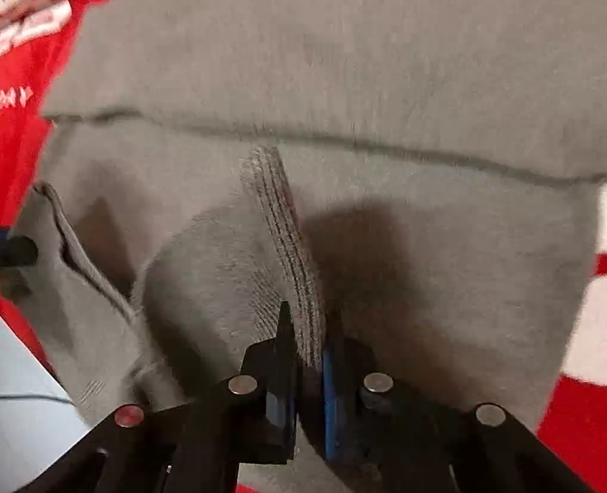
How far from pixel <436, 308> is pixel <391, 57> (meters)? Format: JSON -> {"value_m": 0.123}
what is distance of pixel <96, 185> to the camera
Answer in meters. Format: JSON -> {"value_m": 0.240}
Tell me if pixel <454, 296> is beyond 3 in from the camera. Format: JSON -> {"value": true}
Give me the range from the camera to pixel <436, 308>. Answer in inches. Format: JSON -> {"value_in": 5.5}
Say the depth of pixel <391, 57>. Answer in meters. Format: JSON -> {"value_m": 0.165}
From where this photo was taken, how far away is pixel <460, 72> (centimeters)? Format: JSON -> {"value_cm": 15.2}
